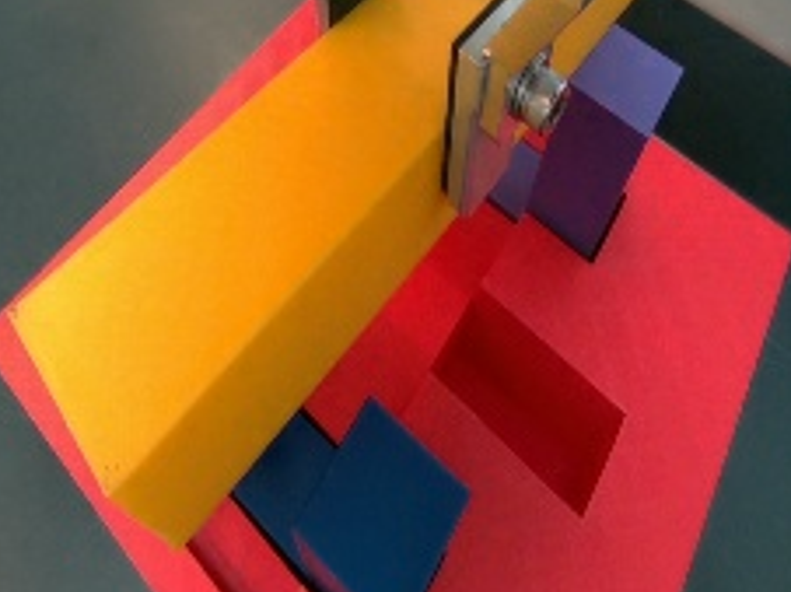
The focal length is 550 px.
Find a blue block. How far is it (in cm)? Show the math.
Pixel: (383, 516)
Edge pixels: (317, 497), (436, 562)
Apparent size = √((436 − 317)² + (562 − 497)²) = 136 px
True size ≈ 2.9 cm
Depth = focal length × true size / apparent size = 550 × 2.9 / 136 = 11.7 cm
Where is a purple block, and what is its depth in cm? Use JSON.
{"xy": [617, 99], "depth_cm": 18.0}
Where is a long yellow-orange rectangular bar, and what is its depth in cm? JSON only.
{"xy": [187, 334], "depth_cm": 9.7}
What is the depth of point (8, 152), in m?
0.300
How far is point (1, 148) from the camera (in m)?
0.301
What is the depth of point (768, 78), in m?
0.263
